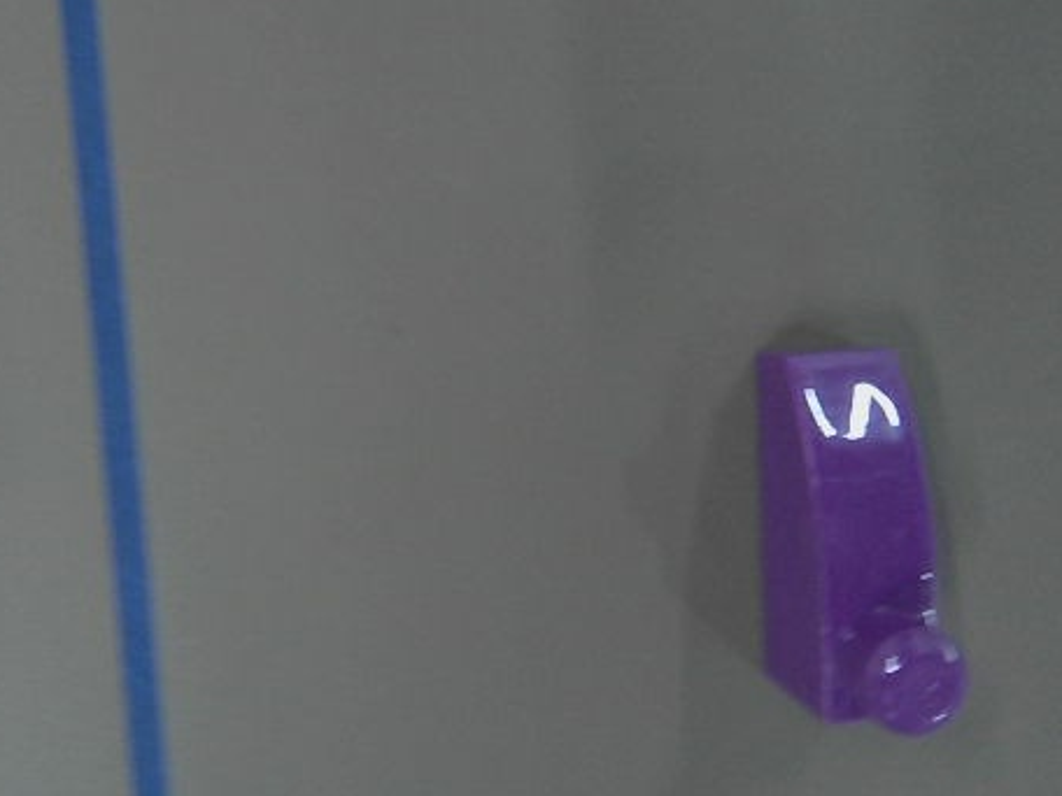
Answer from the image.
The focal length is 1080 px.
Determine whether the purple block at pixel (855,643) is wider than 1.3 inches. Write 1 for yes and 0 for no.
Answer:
1
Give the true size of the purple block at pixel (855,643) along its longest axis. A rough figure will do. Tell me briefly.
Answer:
Best guess, 4 inches.
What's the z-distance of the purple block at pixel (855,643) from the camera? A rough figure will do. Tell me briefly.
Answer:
It's about 11 inches away.
